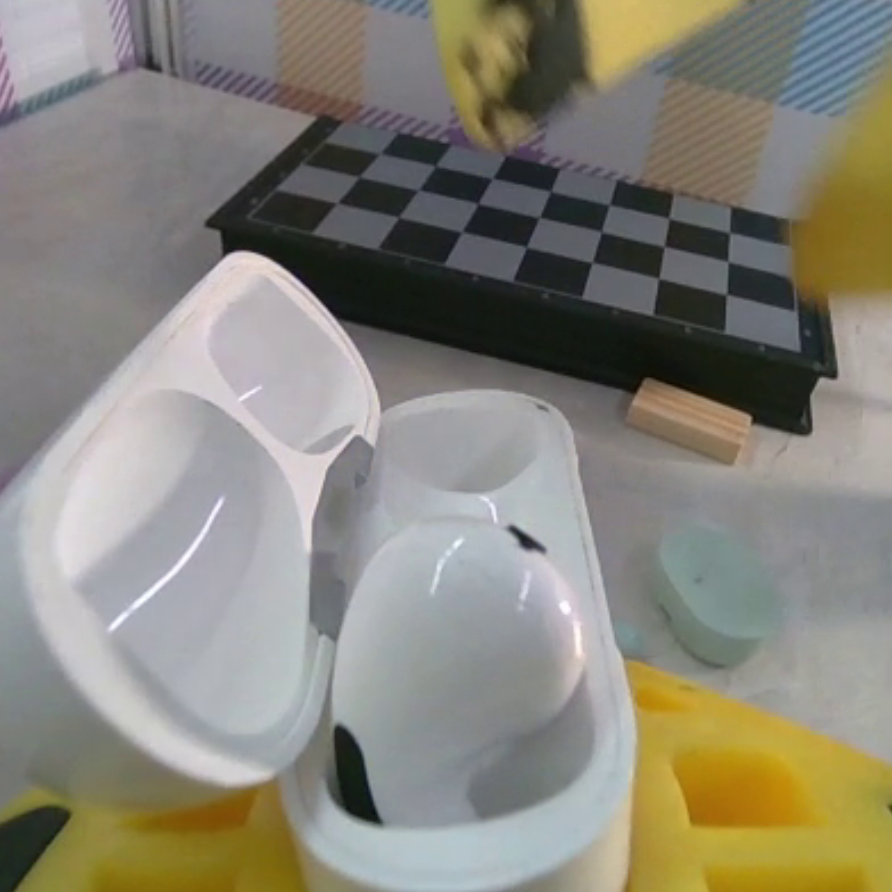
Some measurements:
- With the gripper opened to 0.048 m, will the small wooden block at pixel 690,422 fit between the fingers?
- yes
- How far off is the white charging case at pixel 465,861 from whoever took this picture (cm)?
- 4.8 cm
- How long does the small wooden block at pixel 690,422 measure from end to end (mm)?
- 64 mm
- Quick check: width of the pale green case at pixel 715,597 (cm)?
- 5.9 cm
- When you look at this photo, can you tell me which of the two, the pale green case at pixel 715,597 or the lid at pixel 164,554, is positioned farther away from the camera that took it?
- the pale green case
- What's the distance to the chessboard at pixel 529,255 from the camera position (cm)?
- 52.2 cm
